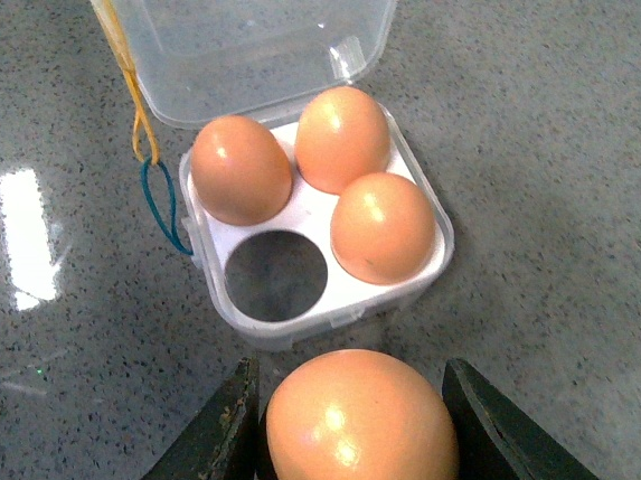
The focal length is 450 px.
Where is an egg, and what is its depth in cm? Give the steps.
Pixel: (242, 178)
Edges: (214, 120), (264, 221)
Apparent size = √((264 - 214)² + (221 - 120)²) = 113 px
Physical size ≈ 4.6 cm
Distance from the camera = focal length · physical size / apparent size = 450 · 4.6 / 113 = 18.3 cm
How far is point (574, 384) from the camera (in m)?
0.183
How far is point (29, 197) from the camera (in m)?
0.238
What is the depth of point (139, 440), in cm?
18.3
